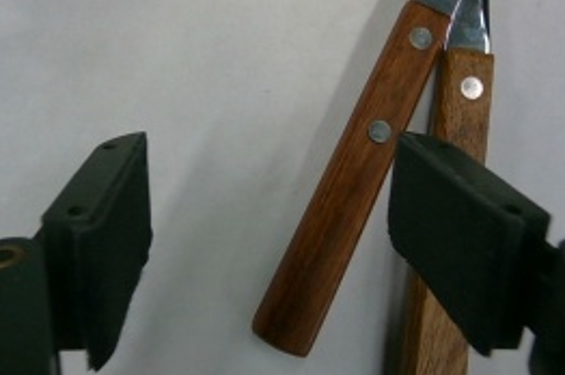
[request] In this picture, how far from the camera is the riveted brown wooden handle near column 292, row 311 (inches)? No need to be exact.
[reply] ~5 inches.
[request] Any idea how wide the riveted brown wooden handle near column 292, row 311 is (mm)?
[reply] ~14 millimeters.
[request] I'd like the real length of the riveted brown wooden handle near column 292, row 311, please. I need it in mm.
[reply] ~102 millimeters.
